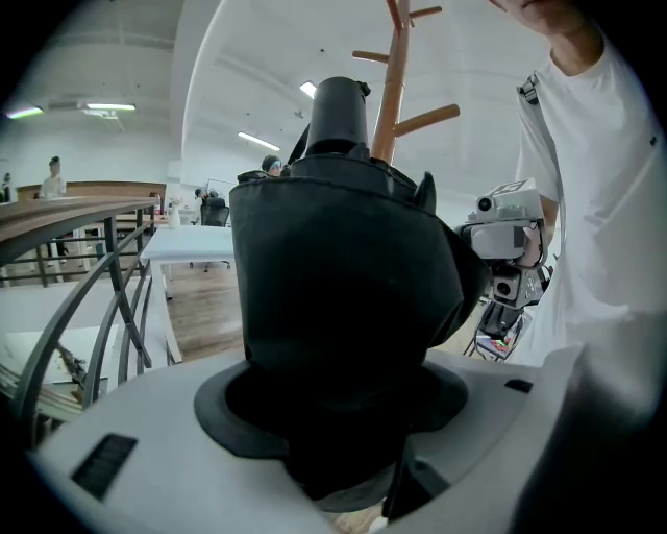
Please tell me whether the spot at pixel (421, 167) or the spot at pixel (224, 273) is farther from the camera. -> The spot at pixel (421, 167)
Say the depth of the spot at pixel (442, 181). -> 384 centimetres
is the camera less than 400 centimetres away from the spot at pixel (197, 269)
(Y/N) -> Y
